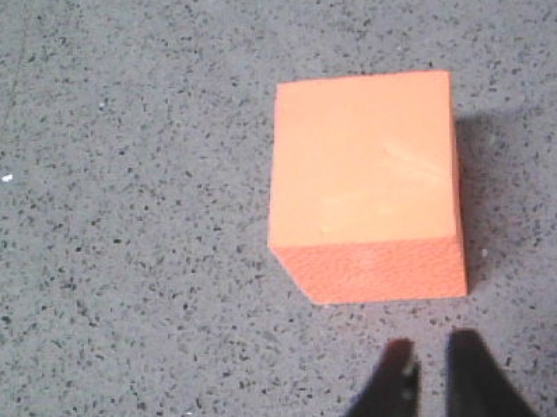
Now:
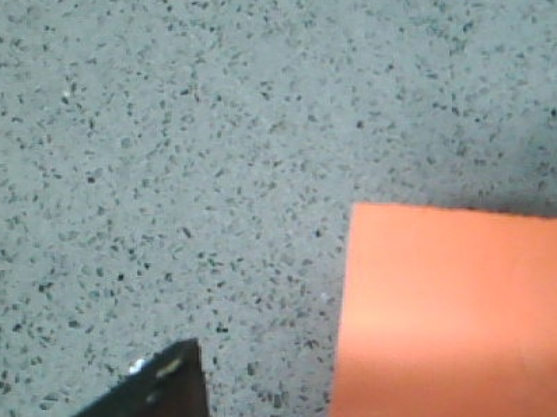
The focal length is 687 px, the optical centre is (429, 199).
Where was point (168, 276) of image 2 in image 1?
[178, 201]
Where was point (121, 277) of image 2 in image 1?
[146, 207]
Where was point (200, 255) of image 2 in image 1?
[199, 185]
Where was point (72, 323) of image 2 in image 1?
[115, 240]
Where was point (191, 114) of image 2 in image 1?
[185, 102]
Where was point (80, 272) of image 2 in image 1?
[118, 208]
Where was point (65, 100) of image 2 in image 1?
[100, 107]
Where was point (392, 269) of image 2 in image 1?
[302, 114]
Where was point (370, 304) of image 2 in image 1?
[291, 134]
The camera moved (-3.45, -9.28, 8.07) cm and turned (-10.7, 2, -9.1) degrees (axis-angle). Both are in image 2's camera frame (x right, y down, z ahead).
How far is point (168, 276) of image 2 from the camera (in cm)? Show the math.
In image 1: (178, 201)
Lens distortion: small
Corrected for the turn = (178, 201) rotated by (10.7, -2, 9.1) degrees = (158, 27)
Shift in y = 27 - 276 = -249 px
Pixels from centre = 27 - 199 = -172 px
Depth = (focal length * move down - pixels from centre * move ahead) / shift = (687 * (-9.28) - (-172) * 8.07) / (-249) = (-6375.36 - (-1388.04)) / (-249) = -4987.32 / (-249) = 20.0 cm
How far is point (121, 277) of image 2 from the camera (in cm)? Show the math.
In image 1: (146, 207)
Lens distortion: small
Corrected for the turn = (146, 207) rotated by (10.7, -2, 9.1) degrees = (124, 28)
Shift in y = 28 - 277 = -249 px
Pixels from centre = 28 - 199 = -171 px
Depth = (focal length * move down - pixels from centre * move ahead) / shift = (687 * (-9.28) - (-171) * 8.07) / (-249) = (-6375.36 - (-1379.97)) / (-249) = -4995.39 / (-249) = 20.1 cm
